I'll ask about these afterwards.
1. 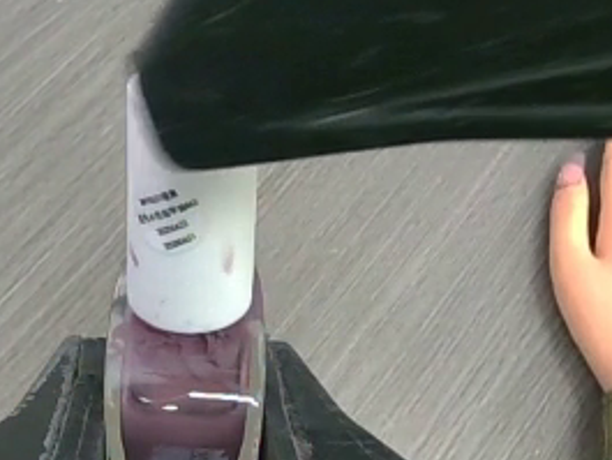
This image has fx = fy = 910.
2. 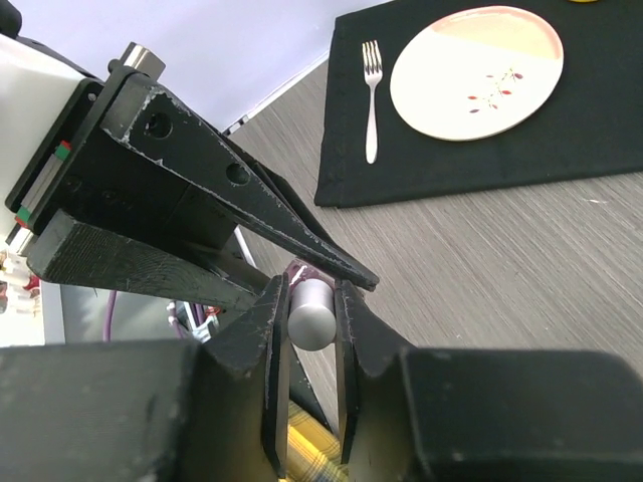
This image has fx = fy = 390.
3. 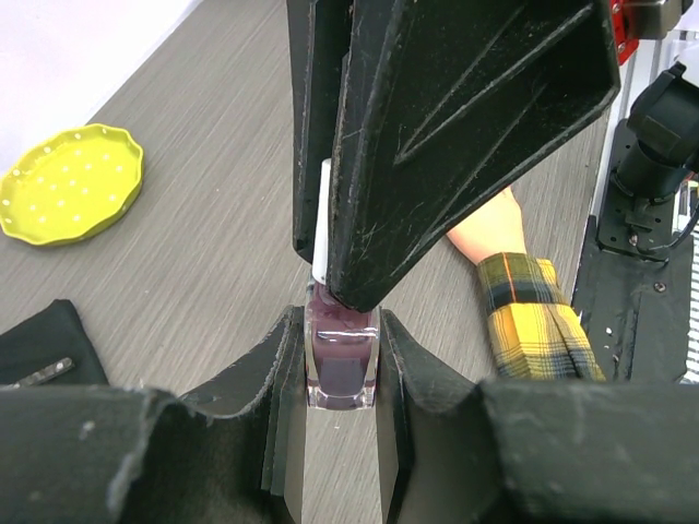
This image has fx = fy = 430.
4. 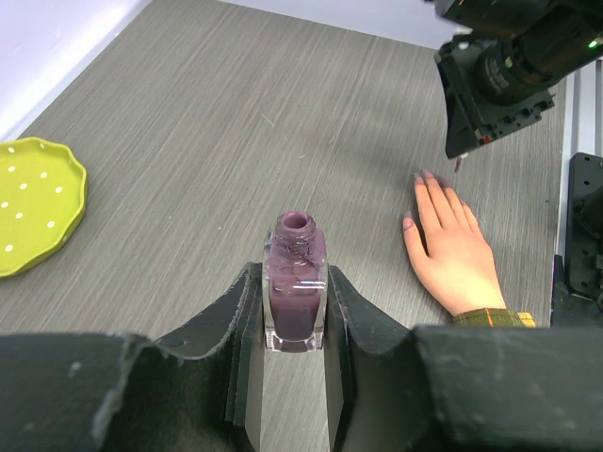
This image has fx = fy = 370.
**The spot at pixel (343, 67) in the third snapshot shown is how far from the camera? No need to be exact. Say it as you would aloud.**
Nine centimetres

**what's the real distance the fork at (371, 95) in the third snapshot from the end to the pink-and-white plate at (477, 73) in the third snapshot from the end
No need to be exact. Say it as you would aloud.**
Fourteen centimetres

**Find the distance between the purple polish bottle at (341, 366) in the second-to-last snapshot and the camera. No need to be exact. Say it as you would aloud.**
Eleven centimetres

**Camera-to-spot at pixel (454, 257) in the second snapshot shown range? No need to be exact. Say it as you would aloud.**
Forty-five centimetres

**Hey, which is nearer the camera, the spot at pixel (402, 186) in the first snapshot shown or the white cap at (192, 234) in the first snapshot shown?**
The white cap at (192, 234) in the first snapshot shown

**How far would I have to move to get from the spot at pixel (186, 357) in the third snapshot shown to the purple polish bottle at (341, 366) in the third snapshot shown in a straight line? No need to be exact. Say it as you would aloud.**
Thirty-eight centimetres

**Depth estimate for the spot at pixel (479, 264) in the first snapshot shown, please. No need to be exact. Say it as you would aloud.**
Forty-five centimetres

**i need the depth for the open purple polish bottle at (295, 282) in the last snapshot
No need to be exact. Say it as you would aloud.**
Eleven centimetres

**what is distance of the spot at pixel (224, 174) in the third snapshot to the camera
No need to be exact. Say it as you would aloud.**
Fifty-six centimetres

